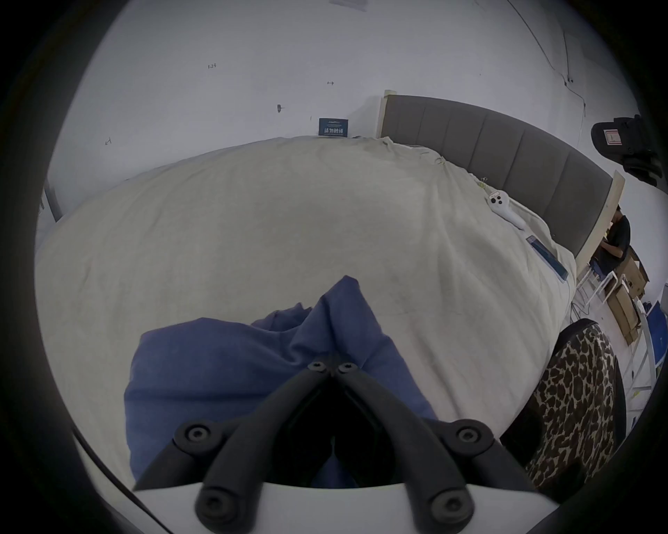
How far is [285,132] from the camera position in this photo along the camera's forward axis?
0.868m

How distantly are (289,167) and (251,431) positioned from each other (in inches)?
19.96

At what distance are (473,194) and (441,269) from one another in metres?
0.391

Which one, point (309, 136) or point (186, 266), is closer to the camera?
point (186, 266)

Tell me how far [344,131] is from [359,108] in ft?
0.567

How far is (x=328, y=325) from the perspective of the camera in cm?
12.0

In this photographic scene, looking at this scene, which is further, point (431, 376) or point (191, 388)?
point (431, 376)

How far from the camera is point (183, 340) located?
106 mm

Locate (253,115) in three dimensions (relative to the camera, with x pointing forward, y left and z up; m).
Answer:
(0.739, 0.405, 0.759)

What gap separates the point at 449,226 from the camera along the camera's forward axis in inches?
12.19

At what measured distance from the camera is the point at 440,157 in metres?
0.625

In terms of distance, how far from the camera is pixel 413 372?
0.141 meters

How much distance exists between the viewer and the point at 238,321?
0.161m

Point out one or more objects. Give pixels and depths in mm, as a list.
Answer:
- bunched blue shirt (223, 361): 103 mm

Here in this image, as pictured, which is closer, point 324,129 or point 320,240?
point 320,240

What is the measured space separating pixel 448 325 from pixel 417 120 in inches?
37.06

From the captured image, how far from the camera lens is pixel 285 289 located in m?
0.192

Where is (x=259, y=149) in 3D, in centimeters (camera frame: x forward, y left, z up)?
(61.6, 28.2, 44.0)
